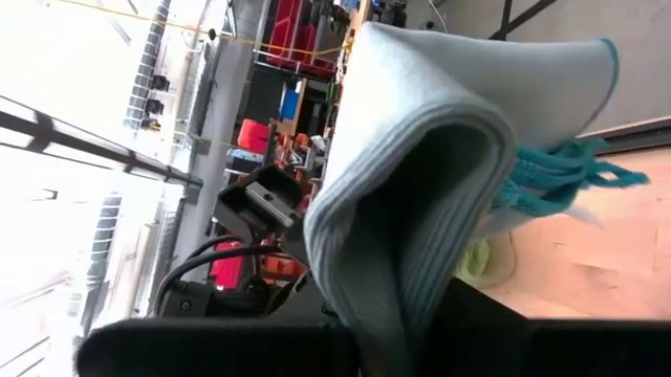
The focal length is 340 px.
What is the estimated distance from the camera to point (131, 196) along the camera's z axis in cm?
402.1

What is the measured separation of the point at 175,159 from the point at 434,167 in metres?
4.831

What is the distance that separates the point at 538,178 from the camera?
10.4 centimetres

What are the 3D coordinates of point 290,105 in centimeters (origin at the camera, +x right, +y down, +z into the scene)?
(-65.8, -122.3, 480.0)

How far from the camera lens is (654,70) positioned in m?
1.137

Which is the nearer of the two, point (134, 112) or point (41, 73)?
point (41, 73)

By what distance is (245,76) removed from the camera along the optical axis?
4.800 metres

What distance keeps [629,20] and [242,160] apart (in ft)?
7.101

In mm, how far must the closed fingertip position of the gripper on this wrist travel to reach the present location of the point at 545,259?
370

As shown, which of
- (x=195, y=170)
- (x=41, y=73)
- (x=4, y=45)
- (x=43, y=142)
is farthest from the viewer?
(x=195, y=170)

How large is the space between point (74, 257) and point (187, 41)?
281.2 centimetres

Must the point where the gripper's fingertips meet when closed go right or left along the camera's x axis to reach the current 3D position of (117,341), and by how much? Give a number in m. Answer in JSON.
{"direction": "left", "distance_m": 0.034}

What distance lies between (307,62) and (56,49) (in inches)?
112.75

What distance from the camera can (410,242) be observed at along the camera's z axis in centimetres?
7.1

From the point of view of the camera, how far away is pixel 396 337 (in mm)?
63

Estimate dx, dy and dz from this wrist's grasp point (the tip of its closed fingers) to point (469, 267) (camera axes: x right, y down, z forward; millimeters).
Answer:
(167, 84, 349)

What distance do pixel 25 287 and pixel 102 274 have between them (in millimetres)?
743

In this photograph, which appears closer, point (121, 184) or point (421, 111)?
point (421, 111)

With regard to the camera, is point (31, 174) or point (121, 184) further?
point (121, 184)

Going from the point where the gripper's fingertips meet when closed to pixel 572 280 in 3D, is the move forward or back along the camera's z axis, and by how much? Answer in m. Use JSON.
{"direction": "forward", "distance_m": 0.245}

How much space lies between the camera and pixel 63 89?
282.6cm

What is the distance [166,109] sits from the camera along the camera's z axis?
13.674 ft

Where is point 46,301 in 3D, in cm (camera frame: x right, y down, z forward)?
(-293.0, 110.1, 339.0)

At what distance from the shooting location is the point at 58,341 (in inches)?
137.92

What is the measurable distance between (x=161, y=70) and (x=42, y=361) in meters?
3.393

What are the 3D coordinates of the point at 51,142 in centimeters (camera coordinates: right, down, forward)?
(-156.2, -26.8, 184.0)

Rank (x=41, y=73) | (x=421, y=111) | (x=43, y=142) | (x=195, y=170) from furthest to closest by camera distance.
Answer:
(x=195, y=170) > (x=41, y=73) > (x=43, y=142) > (x=421, y=111)
